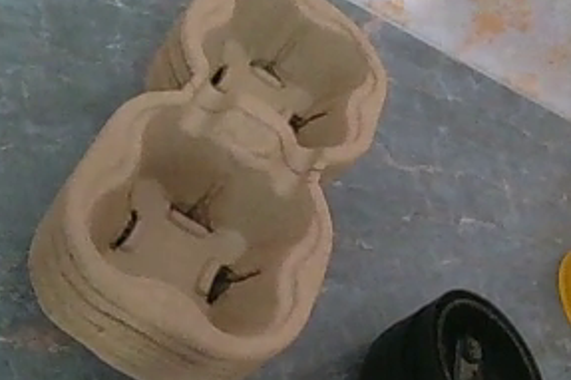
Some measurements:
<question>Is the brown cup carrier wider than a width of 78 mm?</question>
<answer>Yes.</answer>
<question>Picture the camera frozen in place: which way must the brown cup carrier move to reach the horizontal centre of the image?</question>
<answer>Right.</answer>
